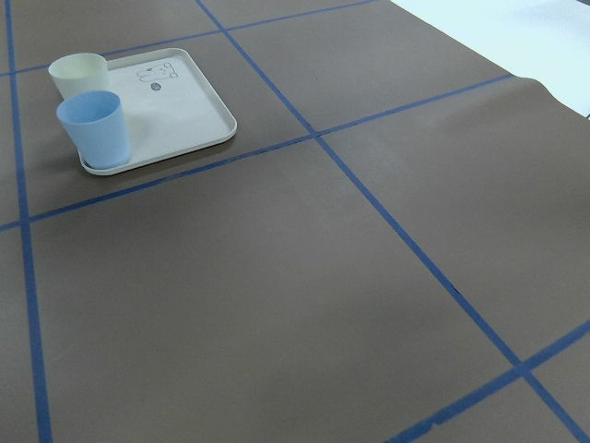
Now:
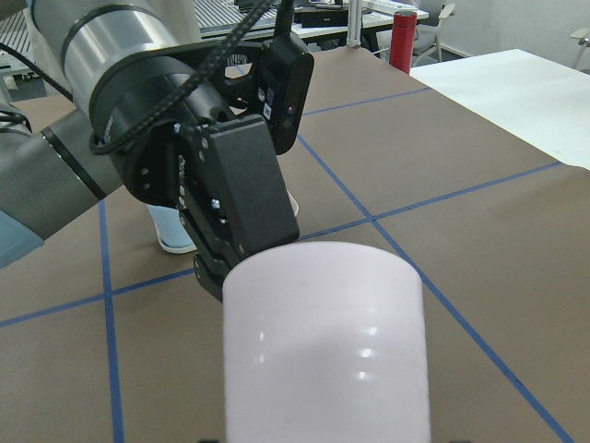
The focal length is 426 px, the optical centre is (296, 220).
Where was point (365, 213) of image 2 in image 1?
[309, 129]
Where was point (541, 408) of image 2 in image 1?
[476, 314]
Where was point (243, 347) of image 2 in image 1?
moved
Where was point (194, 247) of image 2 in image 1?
[121, 169]
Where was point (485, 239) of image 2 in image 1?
[431, 153]
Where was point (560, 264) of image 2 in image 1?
[504, 176]
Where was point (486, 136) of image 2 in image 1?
[438, 48]
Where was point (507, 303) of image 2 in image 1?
[449, 215]
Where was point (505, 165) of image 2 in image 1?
[456, 78]
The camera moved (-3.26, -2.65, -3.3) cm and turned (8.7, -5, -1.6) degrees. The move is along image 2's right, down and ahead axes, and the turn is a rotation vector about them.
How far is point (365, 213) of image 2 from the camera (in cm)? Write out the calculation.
Same point in image 1: (309, 129)
Lens distortion: small
Corrected for the turn = (309, 129) rotated by (-8.7, 5, 1.6) degrees = (347, 196)
Parallax in x = 347 - 365 = -18 px
Pixels from centre = 347 - 296 = 51 px
Depth = (focal length * move right - pixels from centre * move ahead) / parallax = (426 * (-3.26) - 51 * (-3.3)) / (-18) = (-1388.76 - (-168.3)) / (-18) = -1220.46 / (-18) = 67.8 cm
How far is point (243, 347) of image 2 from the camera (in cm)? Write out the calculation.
Same point in image 1: it moved, so can't triangulate
Depth by eye ~ 15.3 cm
